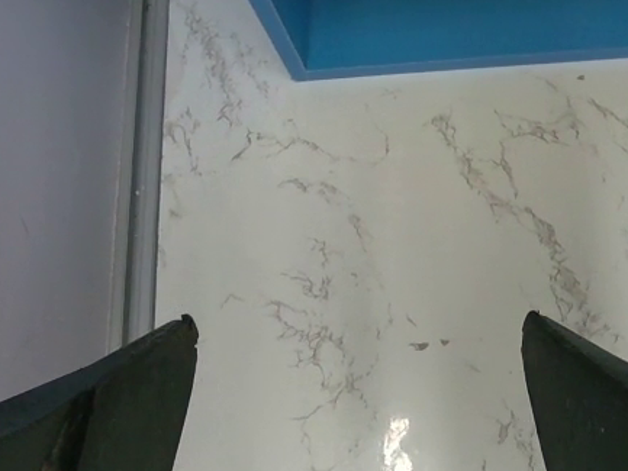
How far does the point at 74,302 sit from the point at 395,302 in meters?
0.219

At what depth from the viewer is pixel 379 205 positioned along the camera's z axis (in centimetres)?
36.3

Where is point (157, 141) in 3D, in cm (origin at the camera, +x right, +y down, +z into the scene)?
(-11.0, -6.7, 41.8)

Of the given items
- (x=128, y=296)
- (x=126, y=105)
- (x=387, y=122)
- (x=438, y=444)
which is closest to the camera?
(x=438, y=444)

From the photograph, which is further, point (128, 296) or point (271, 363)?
point (128, 296)

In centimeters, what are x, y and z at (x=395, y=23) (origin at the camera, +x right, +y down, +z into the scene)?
(5.5, -14.2, 38.3)

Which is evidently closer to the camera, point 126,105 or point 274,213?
point 274,213

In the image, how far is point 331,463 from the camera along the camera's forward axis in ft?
1.083

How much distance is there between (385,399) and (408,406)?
1.4 centimetres

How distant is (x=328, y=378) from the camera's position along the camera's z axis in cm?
34.3

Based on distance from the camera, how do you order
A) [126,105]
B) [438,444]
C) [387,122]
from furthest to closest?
[126,105] → [387,122] → [438,444]

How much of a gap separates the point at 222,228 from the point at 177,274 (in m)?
0.042

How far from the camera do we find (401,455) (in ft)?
1.056

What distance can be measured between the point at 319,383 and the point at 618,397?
0.877 ft

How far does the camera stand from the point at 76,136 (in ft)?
1.357

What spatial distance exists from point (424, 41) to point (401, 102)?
1.68 inches

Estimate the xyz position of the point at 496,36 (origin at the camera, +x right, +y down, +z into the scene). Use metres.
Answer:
(0.119, -0.129, 0.364)

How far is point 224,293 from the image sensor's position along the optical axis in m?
0.372

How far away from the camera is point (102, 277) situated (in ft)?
1.395

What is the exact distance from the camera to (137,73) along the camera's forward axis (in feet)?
1.503

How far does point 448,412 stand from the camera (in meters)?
0.322

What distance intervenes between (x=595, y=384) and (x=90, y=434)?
88mm

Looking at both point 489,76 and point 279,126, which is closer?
point 489,76
